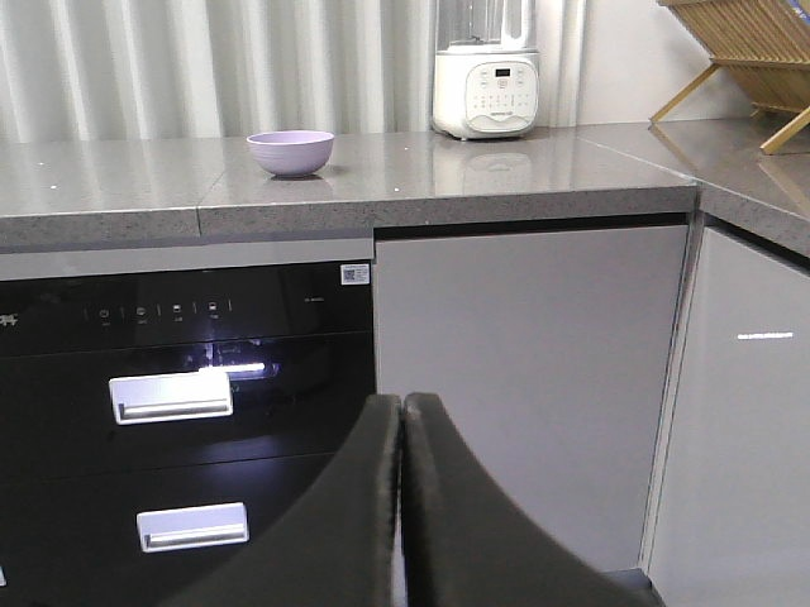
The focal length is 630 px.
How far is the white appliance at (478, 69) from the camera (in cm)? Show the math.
True span ≈ 19.6 cm
Endpoints: (434, 69), (538, 69)
Span in pixels = 538 - 434 = 104 px
Depth = focal length × true span / span in pixels = 630 × 19.6 / 104 = 118.7 cm
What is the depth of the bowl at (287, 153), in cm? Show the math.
True span ≈ 11.5 cm
Endpoints: (252, 153), (329, 153)
Span in pixels = 329 - 252 = 77 px
Depth = focal length × true span / span in pixels = 630 × 11.5 / 77 = 94.1 cm
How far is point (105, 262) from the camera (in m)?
0.826
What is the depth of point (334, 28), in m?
1.303
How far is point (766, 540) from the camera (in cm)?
79.5
